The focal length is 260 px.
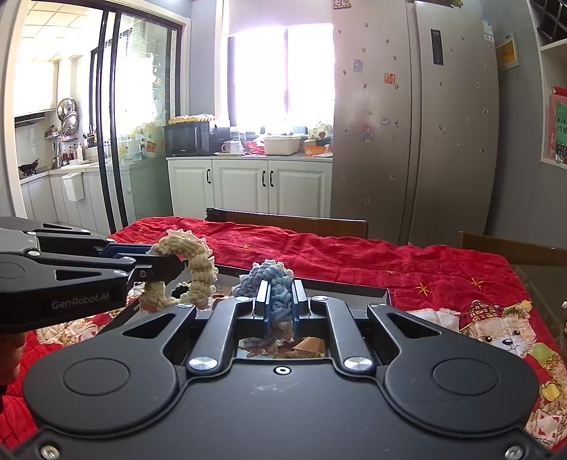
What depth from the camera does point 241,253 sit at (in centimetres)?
49.6

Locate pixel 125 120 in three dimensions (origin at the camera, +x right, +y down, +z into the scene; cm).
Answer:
(-121.3, -79.8, 168.2)

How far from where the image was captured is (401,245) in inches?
52.18

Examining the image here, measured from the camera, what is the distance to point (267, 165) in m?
1.783

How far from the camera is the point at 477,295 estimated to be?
334 mm

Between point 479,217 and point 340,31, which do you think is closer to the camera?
point 340,31

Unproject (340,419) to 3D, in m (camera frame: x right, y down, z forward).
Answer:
(0.011, 0.037, 0.039)

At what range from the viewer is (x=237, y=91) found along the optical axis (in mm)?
2129

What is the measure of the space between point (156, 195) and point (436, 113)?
2.174m

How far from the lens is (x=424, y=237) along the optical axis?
126.1 cm

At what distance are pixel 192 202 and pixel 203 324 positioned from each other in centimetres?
211.3

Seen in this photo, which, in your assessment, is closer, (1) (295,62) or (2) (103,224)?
(1) (295,62)

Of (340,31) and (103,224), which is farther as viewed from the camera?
(103,224)

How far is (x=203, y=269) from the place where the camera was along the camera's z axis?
184 mm

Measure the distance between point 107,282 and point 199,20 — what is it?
268.2 cm

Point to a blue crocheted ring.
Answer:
(269, 279)

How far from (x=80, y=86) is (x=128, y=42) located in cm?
202.5

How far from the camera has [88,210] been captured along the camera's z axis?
2296mm
